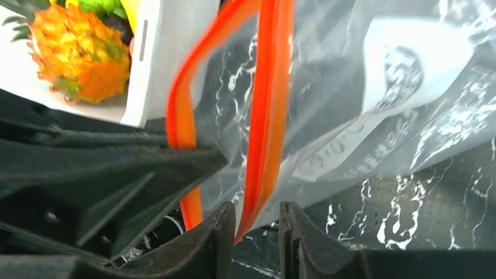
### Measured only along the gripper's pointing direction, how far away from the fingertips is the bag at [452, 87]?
17.9 centimetres.

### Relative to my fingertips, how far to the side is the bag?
Close to 19.5 centimetres to the right.

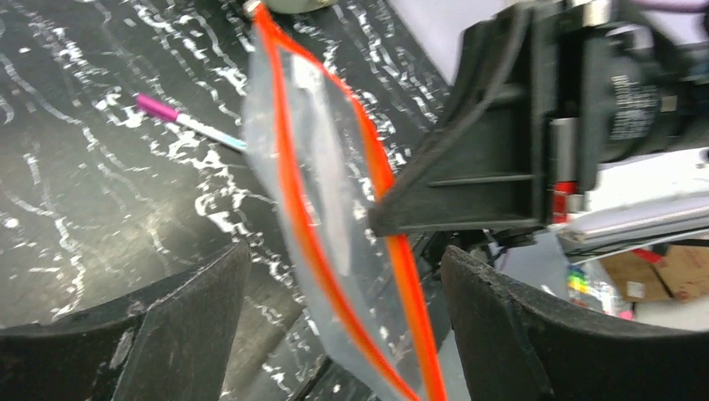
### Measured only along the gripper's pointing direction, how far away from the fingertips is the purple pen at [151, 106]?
22.8 centimetres.

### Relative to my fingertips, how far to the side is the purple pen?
Close to 20.0 centimetres to the left.

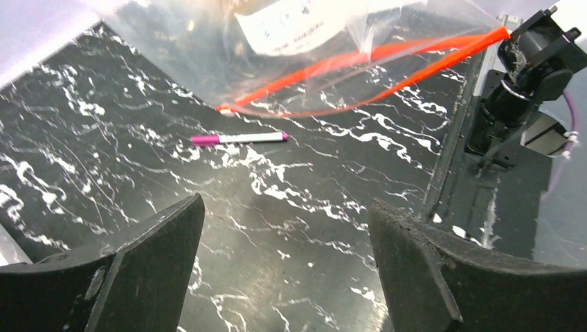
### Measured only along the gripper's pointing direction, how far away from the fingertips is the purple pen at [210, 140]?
23.3 centimetres.

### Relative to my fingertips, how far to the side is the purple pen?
Close to 11.3 centimetres to the left.

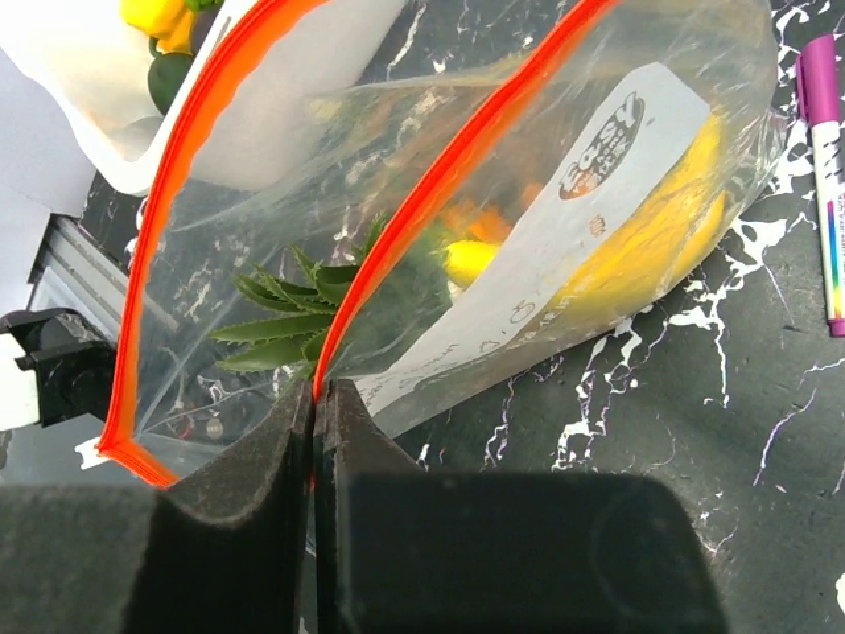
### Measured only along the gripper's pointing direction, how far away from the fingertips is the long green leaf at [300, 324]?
1.1 centimetres.

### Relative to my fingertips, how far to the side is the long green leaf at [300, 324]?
Close to 0.4 centimetres to the left.

